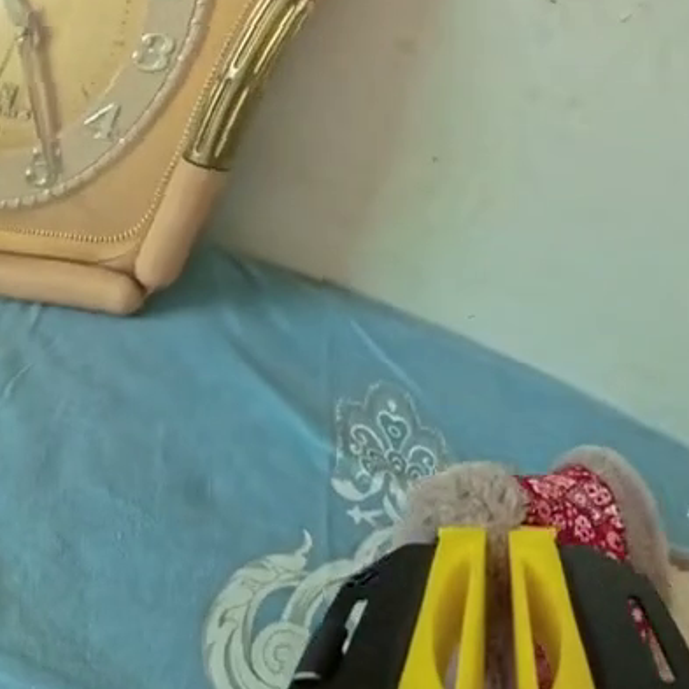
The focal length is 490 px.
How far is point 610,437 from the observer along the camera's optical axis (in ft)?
1.575

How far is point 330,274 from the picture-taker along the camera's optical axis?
48.0 cm

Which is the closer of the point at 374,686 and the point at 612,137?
the point at 374,686

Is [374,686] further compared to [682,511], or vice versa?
[682,511]

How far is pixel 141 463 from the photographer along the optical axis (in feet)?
0.941

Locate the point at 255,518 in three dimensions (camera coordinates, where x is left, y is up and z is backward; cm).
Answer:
(5.5, -9.6, -28.1)

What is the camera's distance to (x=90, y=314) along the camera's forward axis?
1.182 feet

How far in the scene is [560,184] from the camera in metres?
0.409

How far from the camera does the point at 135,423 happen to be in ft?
1.003

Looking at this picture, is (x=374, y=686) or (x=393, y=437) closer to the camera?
(x=374, y=686)

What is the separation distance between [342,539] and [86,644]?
0.159 m

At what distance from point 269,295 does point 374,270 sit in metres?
0.100

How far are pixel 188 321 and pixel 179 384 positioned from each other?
6.3 cm

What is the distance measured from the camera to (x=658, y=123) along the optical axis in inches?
14.19

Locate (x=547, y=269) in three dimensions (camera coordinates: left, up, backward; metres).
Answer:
(-0.184, 0.080, -0.455)

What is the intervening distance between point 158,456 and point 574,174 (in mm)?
381

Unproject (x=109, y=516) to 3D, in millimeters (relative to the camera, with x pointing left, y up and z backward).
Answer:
(135, -81, -257)

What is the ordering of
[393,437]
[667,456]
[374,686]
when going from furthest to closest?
[667,456] → [393,437] → [374,686]

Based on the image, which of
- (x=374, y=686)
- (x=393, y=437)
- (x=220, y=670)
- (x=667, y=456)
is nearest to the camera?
(x=374, y=686)

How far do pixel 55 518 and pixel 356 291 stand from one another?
0.322 metres

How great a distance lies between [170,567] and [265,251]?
298mm

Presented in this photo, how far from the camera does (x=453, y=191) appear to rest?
427mm

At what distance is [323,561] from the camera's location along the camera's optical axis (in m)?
0.273
